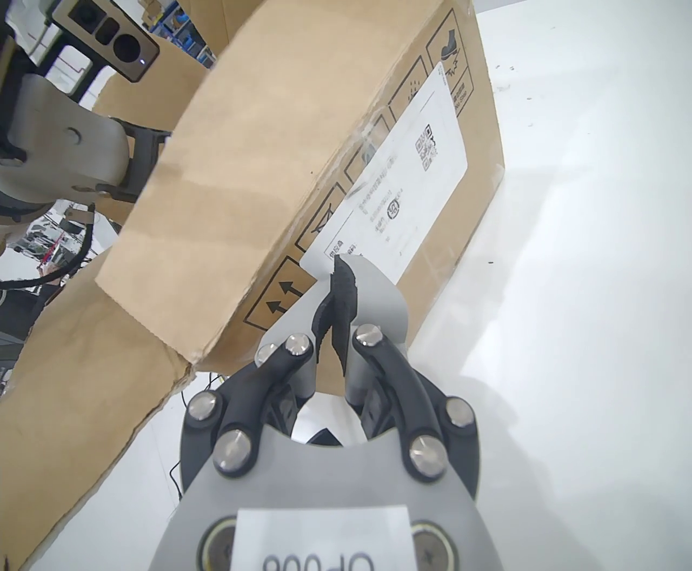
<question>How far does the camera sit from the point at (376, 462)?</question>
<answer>About 5.8 cm.</answer>
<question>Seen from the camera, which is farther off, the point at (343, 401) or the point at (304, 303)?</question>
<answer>The point at (343, 401).</answer>
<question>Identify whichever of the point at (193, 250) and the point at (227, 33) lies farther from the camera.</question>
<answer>The point at (227, 33).</answer>
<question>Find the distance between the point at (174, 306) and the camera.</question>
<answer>About 11.9 cm.</answer>
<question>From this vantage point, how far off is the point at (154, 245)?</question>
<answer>About 13.2 cm.</answer>
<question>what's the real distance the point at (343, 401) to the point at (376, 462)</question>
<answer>About 18.7 cm.</answer>
